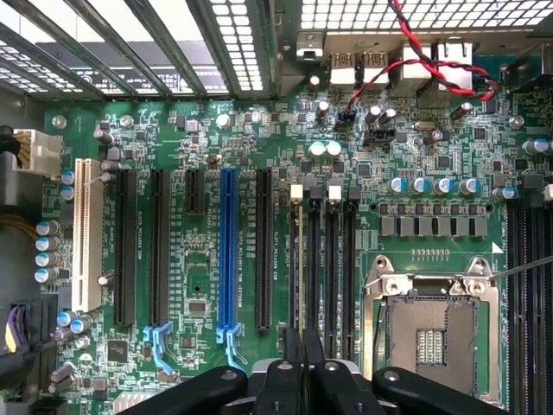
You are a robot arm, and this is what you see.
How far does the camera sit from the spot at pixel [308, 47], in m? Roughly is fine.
About 0.18 m.

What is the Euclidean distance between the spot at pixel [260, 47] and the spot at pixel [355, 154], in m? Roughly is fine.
About 0.09 m.

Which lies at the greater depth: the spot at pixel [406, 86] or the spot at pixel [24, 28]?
The spot at pixel [24, 28].

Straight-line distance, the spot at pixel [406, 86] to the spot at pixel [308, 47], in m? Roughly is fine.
About 0.06 m.

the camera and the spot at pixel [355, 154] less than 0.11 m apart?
No.

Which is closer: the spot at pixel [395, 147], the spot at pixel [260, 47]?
The spot at pixel [260, 47].

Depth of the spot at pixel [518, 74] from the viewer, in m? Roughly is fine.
About 0.19 m.

